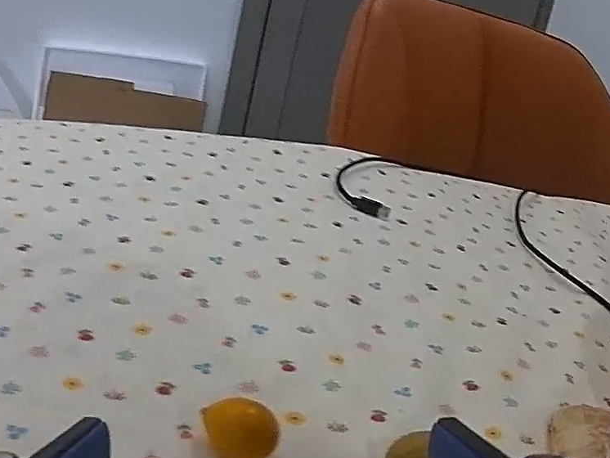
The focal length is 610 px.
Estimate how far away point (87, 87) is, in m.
1.48
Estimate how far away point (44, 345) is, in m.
0.24
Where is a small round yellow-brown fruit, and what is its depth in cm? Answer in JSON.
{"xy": [239, 424], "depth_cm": 19.9}
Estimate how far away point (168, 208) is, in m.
0.36
